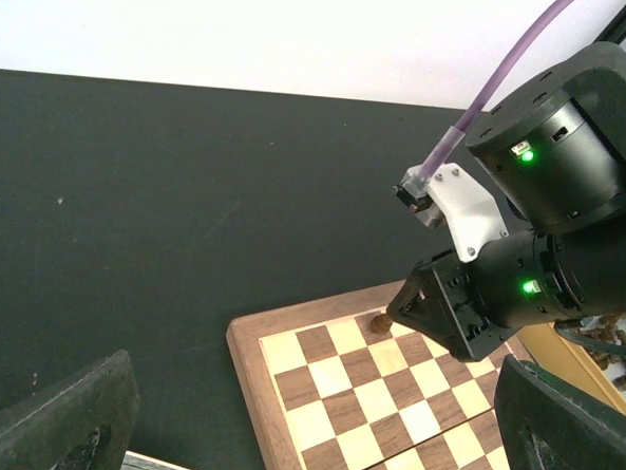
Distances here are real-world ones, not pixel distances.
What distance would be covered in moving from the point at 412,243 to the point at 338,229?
0.317 feet

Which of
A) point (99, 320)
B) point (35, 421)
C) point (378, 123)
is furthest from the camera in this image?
point (378, 123)

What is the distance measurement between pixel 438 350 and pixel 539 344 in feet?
0.453

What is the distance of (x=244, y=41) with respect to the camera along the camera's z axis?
55.6 cm

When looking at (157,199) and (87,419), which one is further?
(157,199)

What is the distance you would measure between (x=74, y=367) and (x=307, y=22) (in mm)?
493

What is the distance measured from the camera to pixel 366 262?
0.465 m

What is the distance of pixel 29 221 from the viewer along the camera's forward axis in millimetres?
372

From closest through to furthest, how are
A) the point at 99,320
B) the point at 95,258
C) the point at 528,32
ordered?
the point at 528,32 → the point at 99,320 → the point at 95,258

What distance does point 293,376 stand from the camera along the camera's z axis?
1.099ft

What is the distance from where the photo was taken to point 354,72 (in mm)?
647

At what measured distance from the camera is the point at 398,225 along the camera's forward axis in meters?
0.517

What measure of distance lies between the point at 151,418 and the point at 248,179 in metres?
0.274

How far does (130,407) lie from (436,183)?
23.1 centimetres

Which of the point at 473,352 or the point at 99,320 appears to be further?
the point at 99,320

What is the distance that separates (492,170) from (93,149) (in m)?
0.410

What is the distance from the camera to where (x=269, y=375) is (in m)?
0.329

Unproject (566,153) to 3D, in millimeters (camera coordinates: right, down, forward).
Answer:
(105, -34, 170)

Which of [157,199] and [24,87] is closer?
[157,199]

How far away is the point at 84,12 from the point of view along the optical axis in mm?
471

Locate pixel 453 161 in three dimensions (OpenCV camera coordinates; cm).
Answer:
(21.8, -11.5, 64.2)

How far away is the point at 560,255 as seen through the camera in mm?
210

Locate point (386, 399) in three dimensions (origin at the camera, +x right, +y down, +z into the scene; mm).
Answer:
(63, 139, 347)
